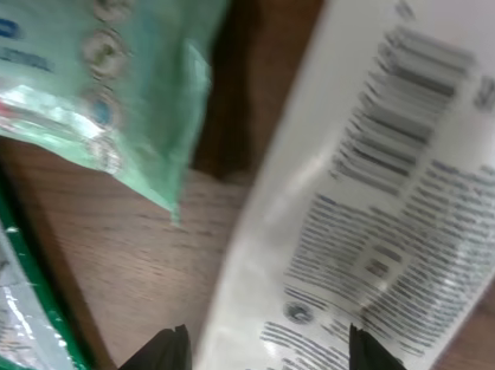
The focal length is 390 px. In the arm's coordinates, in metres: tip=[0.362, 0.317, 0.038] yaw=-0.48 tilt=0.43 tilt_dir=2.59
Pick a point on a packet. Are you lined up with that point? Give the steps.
Packet: pixel (451, 98)
Spot straight below the gripper: (278, 323)
Error right in the picture: about 0.032 m
Error up in the picture: about 0.063 m
Picture right, in the arm's axes = (cos(yaw), sin(yaw)) = (cos(-0.48), sin(-0.48)) = (0.887, -0.462)
Picture up, in the arm's axes = (-sin(yaw), cos(yaw)) = (0.462, 0.887)
Move = error right * picture right + error up * picture up = 0.032 * (0.887, -0.462) + 0.063 * (0.462, 0.887) = (0.057, 0.041) m
Target = tip + move = (0.362, 0.317) + (0.057, 0.041) = (0.419, 0.358) m
Length of the move = sqrt(0.057^2 + 0.041^2) = 0.070 m
Lined up (within 0.02 m)? 0.070 >= 0.02, so no
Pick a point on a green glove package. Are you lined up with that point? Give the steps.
Green glove package: pixel (76, 75)
Spot straight below the gripper: (278, 323)
Error right in the picture: about -0.065 m
Error up in the picture: about 0.062 m
Picture right, in the arm's axes = (cos(yaw), sin(yaw)) = (cos(-0.48), sin(-0.48)) = (0.887, -0.462)
Picture up, in the arm's axes = (-sin(yaw), cos(yaw)) = (0.462, 0.887)
Move = error right * picture right + error up * picture up = -0.065 * (0.887, -0.462) + 0.062 * (0.462, 0.887) = (-0.029, 0.085) m
Target = tip + move = (0.362, 0.317) + (-0.029, 0.085) = (0.333, 0.402) m
Length of the move = sqrt((-0.029)^2 + 0.085^2) = 0.090 m
Lined up (within 0.02 m)? 0.090 >= 0.02, so no
